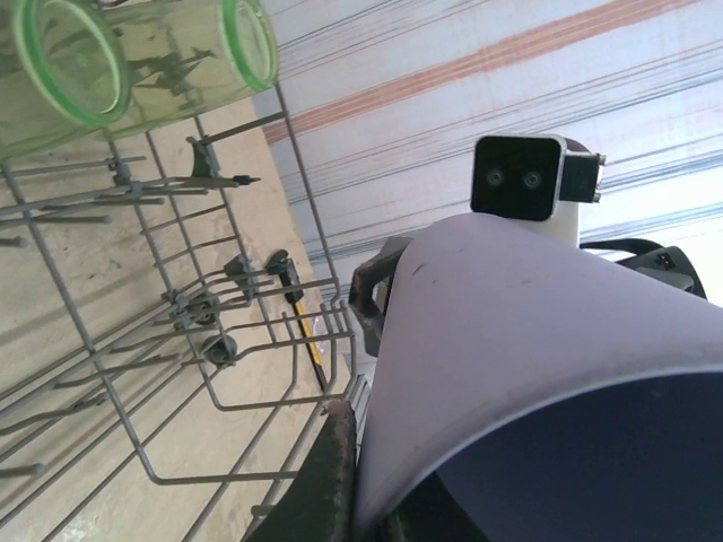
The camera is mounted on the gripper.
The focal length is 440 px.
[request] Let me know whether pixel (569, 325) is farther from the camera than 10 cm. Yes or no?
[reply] No
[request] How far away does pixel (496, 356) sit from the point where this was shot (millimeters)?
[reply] 64 mm
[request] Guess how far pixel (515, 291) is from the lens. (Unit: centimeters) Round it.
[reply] 8 cm
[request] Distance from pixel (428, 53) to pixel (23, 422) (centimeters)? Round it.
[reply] 64 cm
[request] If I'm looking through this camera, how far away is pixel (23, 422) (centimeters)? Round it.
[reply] 27 cm
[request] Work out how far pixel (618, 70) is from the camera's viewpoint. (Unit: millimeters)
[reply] 598 mm
